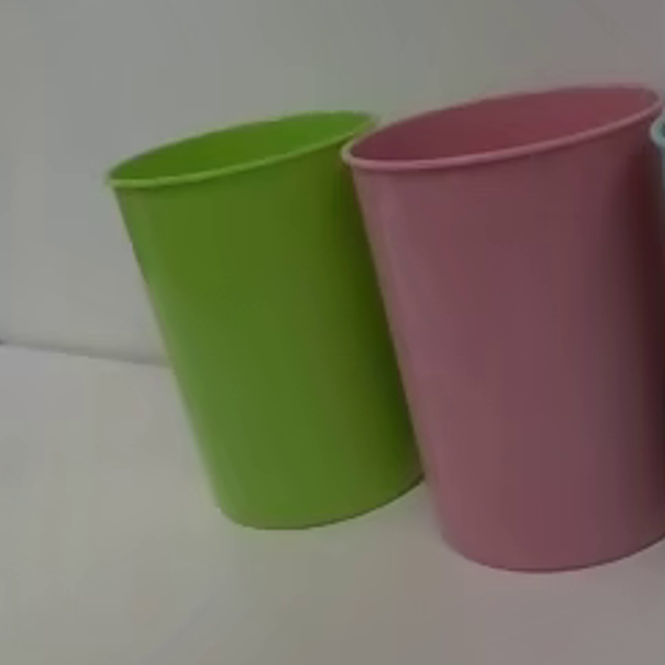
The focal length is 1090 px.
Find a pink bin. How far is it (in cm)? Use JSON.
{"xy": [531, 304], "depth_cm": 50.5}
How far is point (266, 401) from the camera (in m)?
0.627
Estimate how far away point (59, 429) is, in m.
0.887
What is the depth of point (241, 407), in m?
0.633
